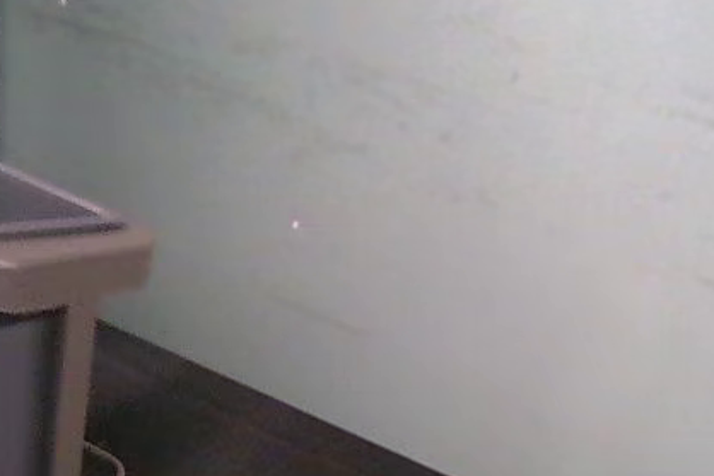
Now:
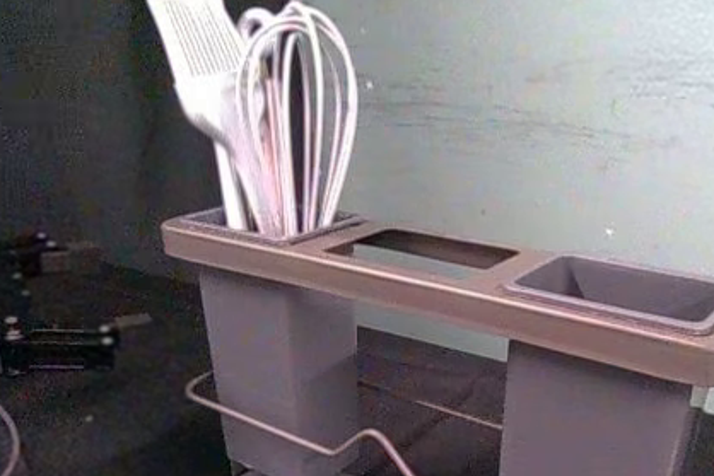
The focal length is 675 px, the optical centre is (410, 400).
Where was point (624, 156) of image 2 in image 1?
[316, 150]
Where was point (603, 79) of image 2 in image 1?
[305, 66]
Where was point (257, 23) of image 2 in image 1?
out of view
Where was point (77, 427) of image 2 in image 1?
out of view
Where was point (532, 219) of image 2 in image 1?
[221, 193]
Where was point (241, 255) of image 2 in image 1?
out of view
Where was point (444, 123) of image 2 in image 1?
[143, 67]
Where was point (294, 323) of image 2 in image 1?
out of view
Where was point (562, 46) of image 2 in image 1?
[270, 21]
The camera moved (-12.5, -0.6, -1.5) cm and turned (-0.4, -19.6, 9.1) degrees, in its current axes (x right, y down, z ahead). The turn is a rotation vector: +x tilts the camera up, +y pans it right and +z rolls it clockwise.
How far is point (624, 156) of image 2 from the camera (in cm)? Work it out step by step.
Match in image 1: (316, 150)
Lens distortion: small
With the camera's turn undone = (316, 150) rotated by (0.4, 19.6, -9.1) degrees = (509, 144)
Disparity in x = 509 - 624 = -115 px
Pixels from centre = 509 - 410 = 99 px
Depth = (focal length * move right - pixels from centre * move ahead) / disparity = (675 * (-12.5) - 99 * (-1.5)) / (-115) = (-8437.5 - (-148.5)) / (-115) = -8289 / (-115) = 72.1 cm
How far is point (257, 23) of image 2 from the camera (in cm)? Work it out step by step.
Match in image 1: out of view, so can't triangulate
Depth ~ 27.8 cm
